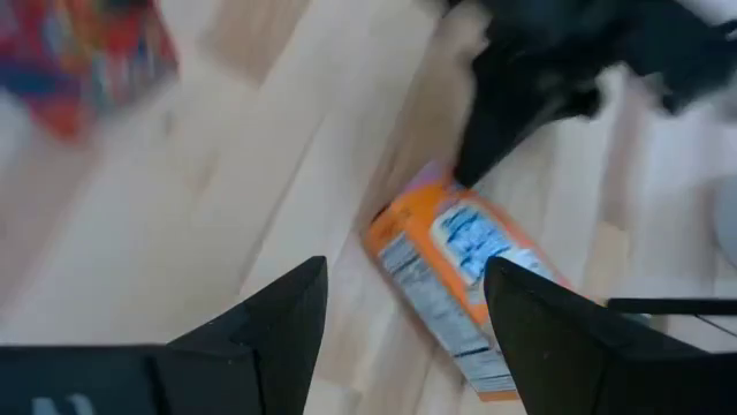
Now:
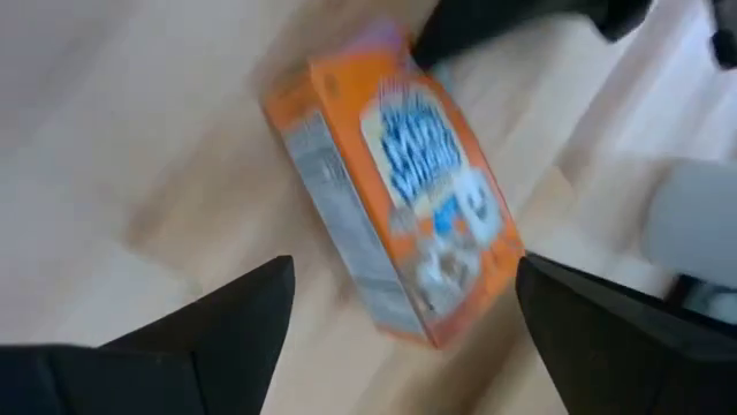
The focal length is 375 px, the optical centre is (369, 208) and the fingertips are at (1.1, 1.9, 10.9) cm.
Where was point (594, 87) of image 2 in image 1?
[601, 153]
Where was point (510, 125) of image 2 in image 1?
[544, 202]
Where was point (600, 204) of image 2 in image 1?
[661, 240]
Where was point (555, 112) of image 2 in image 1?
[578, 182]
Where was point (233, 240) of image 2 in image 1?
[366, 351]
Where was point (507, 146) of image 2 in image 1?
[550, 220]
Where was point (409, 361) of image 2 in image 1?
out of view
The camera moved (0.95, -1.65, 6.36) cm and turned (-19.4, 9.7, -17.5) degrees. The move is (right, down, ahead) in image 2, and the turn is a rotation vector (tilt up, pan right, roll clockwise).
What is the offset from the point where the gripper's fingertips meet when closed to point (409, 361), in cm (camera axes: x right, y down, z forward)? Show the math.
Match in image 1: out of view, so can't triangulate
Depth by eye ~ 22.3 cm
Right of the camera = (x - centre x) * depth / focal length = (409 - 369) * 22.3 / 375 = 2.4 cm
Down from the camera = (y - centre y) * depth / focal length = (361 - 208) * 22.3 / 375 = 9.1 cm
From the fingertips = (right, down, depth) - fingertips = (2.4, 9.1, 22.3) - (1.1, 1.9, 10.9) = (1.3, 7.2, 11.4) cm
Would closing now pinch that exact spot? no
